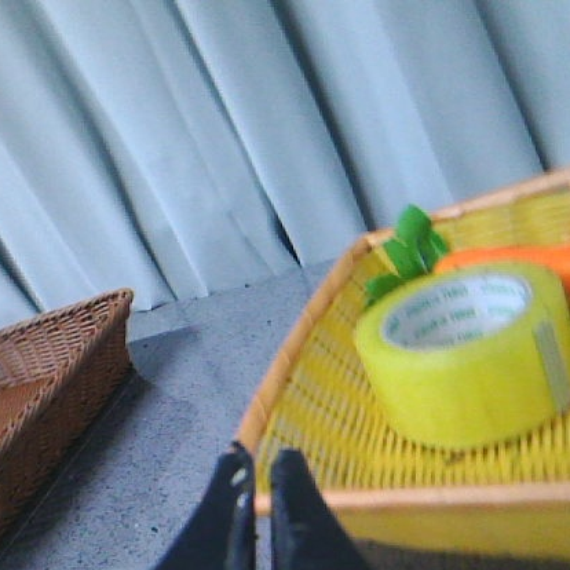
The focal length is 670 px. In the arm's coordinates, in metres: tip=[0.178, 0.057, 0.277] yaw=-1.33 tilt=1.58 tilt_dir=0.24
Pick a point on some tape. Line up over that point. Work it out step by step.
Tape: at (470, 350)
Going straight down, the gripper lands: below the picture
Gap right in the picture ~ 0.071 m
Gap up in the picture ~ 0.200 m
Picture right, in the arm's axes = (cos(yaw), sin(yaw)) = (cos(-1.33), sin(-1.33)) = (0.238, -0.971)
Picture up, in the arm's axes = (-sin(yaw), cos(yaw)) = (0.971, 0.238)
Move = gap right * picture right + gap up * picture up = 0.071 * (0.238, -0.971) + 0.200 * (0.971, 0.238) = (0.211, -0.021) m
Target = tip + move = (0.178, 0.057) + (0.211, -0.021) = (0.389, 0.036) m
Length of the move = sqrt(0.211**2 + (-0.021)**2) = 0.212 m
Lined up before moving (within 0.02 m)? 0.212 >= 0.02, so no
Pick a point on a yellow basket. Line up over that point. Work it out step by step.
Yellow basket: at (540, 494)
Going straight down, the gripper lands: below the picture
Gap right in the picture ~ 0.057 m
Gap up in the picture ~ 0.082 m
Picture right, in the arm's axes = (cos(yaw), sin(yaw)) = (cos(-1.33), sin(-1.33)) = (0.238, -0.971)
Picture up, in the arm's axes = (-sin(yaw), cos(yaw)) = (0.971, 0.238)
Move = gap right * picture right + gap up * picture up = 0.057 * (0.238, -0.971) + 0.082 * (0.971, 0.238) = (0.093, -0.036) m
Target = tip + move = (0.178, 0.057) + (0.093, -0.036) = (0.271, 0.021) m
Length of the move = sqrt(0.093**2 + (-0.036)**2) = 0.100 m
Lined up before moving (within 0.02 m)? 0.100 >= 0.02, so no
